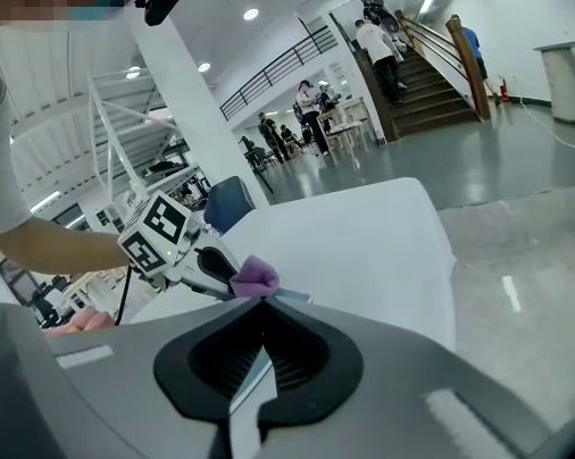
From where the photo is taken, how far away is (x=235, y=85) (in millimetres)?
5193

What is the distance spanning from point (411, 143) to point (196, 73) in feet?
7.559

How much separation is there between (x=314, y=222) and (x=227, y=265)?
0.788ft

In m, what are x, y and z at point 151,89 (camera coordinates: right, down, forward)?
(-1.114, -1.172, 0.888)

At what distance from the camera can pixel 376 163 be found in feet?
5.640

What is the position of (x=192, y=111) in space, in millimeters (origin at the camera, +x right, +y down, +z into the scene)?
(-608, -770, 865)

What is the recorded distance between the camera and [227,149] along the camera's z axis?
1.050m

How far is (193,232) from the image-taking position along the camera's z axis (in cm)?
23.6

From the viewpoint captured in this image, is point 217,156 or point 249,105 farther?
point 249,105

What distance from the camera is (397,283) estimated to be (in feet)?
0.690

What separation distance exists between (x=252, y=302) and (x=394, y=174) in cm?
165.4

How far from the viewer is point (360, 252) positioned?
28.5 centimetres

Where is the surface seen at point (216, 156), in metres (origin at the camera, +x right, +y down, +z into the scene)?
(-0.466, -0.486, 1.012)

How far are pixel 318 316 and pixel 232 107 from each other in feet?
25.616

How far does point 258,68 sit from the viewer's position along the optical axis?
4.757m

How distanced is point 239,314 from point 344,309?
17.6 cm

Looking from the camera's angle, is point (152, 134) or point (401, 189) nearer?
point (401, 189)

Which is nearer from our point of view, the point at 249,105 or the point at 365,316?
the point at 365,316

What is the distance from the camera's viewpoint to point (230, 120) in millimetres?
6009

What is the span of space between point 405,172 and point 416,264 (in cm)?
145.7

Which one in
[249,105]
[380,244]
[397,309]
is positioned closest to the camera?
[397,309]

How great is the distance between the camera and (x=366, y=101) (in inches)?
76.02

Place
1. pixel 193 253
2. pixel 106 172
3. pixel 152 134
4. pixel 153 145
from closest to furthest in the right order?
pixel 193 253 < pixel 152 134 < pixel 153 145 < pixel 106 172
